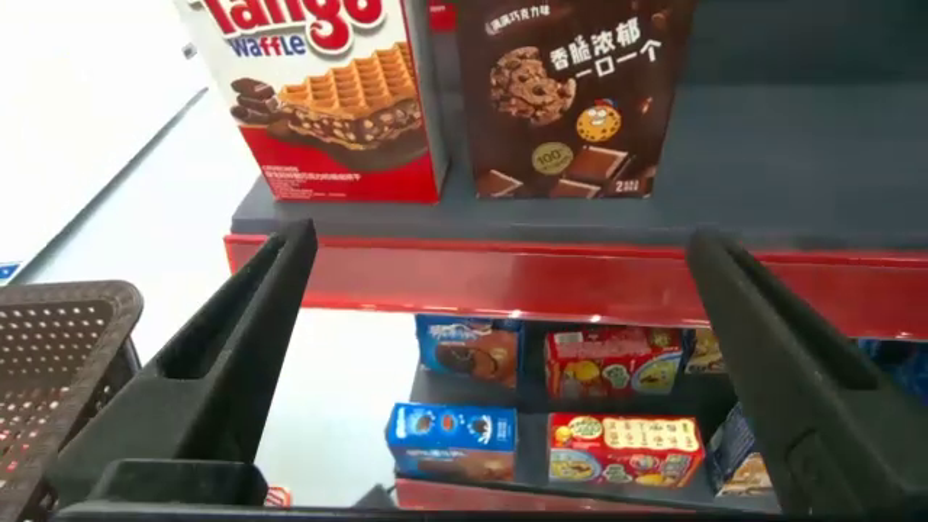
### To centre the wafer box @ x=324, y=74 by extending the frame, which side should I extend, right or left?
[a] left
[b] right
[a] left

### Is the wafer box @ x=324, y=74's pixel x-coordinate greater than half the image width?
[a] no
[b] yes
[a] no

